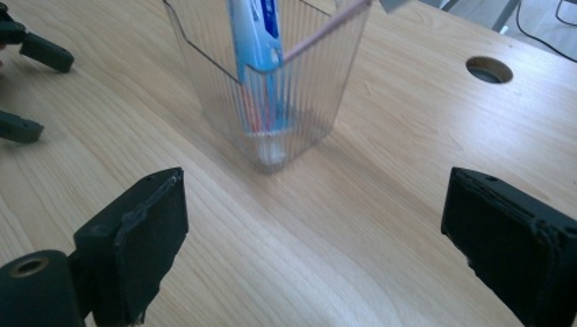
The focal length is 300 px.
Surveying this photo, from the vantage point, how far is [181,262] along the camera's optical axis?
201mm

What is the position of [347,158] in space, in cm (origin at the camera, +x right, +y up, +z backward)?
(5.1, 0.4, -25.5)

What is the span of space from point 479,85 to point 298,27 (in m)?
0.211

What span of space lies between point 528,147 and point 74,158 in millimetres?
399

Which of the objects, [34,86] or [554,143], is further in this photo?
[34,86]

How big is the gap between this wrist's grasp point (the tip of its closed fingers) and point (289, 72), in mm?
81

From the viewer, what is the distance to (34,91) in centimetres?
29.4

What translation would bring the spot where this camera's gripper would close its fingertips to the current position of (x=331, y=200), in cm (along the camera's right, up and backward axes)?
(2.5, -2.3, -11.9)

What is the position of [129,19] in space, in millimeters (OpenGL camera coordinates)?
(-200, 181, -371)

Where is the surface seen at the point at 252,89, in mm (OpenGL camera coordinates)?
(-20, 43, -171)

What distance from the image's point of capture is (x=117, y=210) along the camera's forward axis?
0.066 m

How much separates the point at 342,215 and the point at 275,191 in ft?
0.180

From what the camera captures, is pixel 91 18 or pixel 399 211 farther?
pixel 91 18

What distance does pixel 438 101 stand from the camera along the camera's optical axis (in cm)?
29.8

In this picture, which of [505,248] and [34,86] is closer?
[505,248]

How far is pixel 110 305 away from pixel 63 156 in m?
0.247

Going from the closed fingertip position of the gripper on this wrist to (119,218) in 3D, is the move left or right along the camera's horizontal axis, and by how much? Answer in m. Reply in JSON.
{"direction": "left", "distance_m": 0.045}

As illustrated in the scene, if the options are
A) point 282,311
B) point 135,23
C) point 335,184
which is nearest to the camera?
point 282,311

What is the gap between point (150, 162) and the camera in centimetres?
24.8

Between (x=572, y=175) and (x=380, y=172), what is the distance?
164 mm

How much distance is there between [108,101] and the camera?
0.288 meters

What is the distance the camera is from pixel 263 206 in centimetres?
22.7

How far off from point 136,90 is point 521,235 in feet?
1.058

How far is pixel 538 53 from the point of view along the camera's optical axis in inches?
13.71

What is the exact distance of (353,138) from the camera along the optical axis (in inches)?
10.53

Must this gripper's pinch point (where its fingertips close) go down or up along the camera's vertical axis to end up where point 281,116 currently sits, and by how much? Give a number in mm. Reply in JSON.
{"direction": "up", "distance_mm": 37}

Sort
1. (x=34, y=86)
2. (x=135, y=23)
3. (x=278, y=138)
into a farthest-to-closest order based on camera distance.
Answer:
(x=135, y=23), (x=34, y=86), (x=278, y=138)
